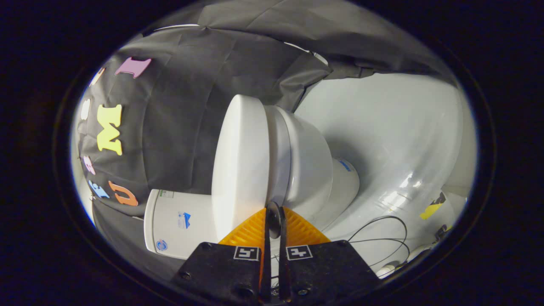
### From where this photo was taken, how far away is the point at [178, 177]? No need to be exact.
The depth of the point at [178, 177] is 87 centimetres.

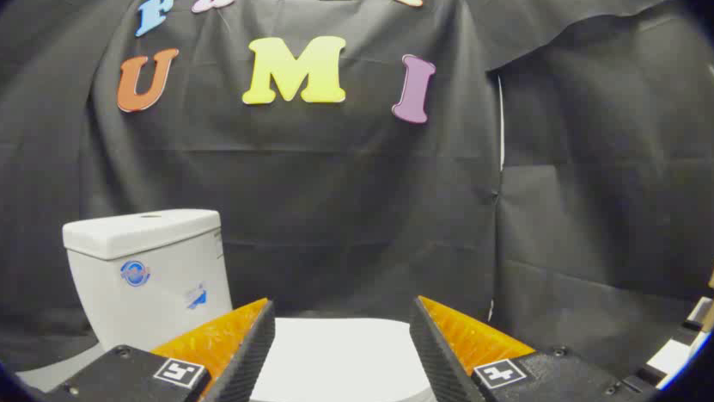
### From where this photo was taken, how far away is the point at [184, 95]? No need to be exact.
The depth of the point at [184, 95] is 90 centimetres.

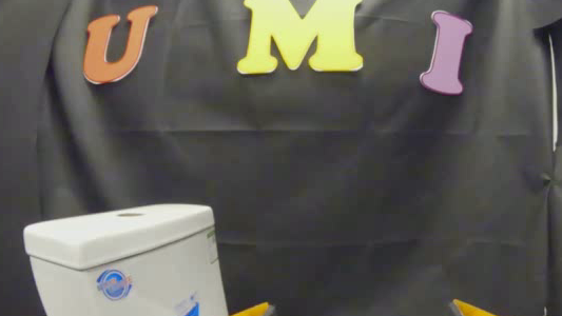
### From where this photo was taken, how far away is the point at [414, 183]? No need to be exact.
The depth of the point at [414, 183] is 104 centimetres.

